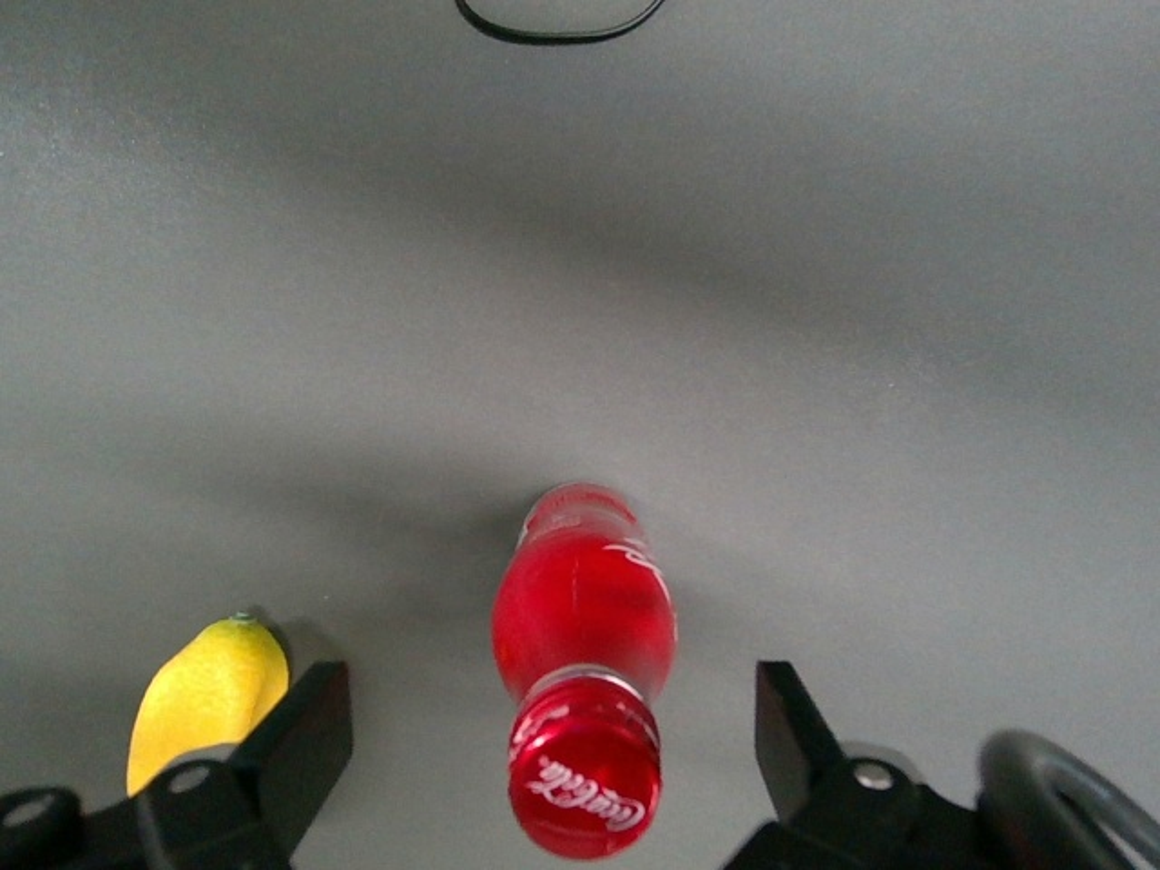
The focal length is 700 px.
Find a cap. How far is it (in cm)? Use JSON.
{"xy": [586, 744], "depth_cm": 11.1}
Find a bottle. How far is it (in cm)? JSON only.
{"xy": [582, 617], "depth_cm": 15.2}
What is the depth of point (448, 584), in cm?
29.2
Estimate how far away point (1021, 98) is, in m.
0.28
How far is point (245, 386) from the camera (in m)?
0.28
